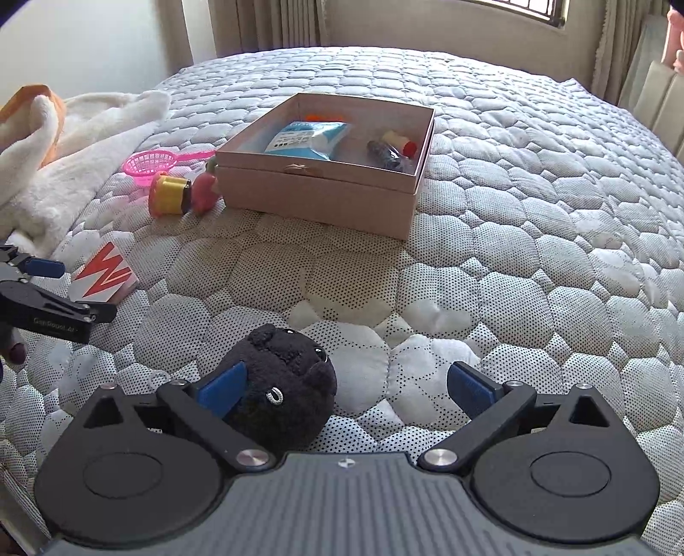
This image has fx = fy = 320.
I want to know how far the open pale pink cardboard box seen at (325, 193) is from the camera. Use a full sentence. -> The open pale pink cardboard box seen at (325, 193) appears at a camera distance of 275 millimeters.
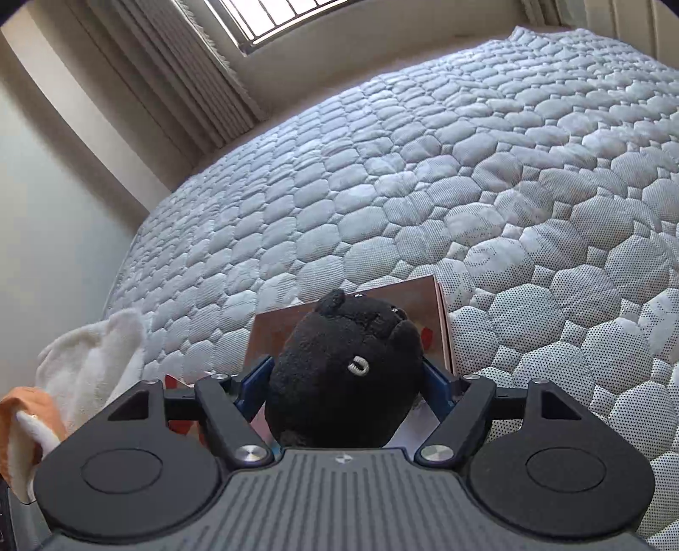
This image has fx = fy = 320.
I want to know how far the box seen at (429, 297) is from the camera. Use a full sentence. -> The box seen at (429, 297) appears at a camera distance of 283 millimeters.
